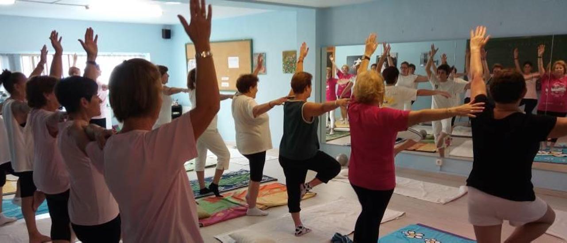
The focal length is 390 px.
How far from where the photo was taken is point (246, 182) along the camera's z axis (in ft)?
16.9

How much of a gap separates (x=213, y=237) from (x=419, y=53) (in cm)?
363

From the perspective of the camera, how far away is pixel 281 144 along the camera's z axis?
324 centimetres

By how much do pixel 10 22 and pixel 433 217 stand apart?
308 inches

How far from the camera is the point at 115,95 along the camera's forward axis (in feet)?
4.01

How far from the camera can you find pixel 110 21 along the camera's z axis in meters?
8.31

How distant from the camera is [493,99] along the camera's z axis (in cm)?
219

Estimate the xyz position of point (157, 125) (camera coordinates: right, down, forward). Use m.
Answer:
(-1.49, 0.04, 4.64)

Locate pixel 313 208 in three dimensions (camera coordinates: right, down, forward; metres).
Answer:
(0.31, 0.89, 4.02)

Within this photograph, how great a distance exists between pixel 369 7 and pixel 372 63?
80 centimetres

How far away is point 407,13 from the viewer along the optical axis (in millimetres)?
5289

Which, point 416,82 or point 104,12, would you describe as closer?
point 416,82

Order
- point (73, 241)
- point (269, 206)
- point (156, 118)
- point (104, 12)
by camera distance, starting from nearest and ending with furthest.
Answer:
1. point (156, 118)
2. point (73, 241)
3. point (269, 206)
4. point (104, 12)

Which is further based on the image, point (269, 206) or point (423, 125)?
point (423, 125)

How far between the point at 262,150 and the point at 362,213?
1.41 metres

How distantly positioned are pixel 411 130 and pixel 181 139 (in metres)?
4.01

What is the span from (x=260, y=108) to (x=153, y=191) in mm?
2002

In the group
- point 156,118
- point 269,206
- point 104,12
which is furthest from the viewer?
point 104,12

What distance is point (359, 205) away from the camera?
13.3ft

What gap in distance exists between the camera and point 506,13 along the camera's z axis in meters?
4.52

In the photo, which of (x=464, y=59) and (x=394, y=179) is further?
(x=464, y=59)

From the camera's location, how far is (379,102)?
2467mm

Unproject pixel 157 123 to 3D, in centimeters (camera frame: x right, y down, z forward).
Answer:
(-150, 2, 466)
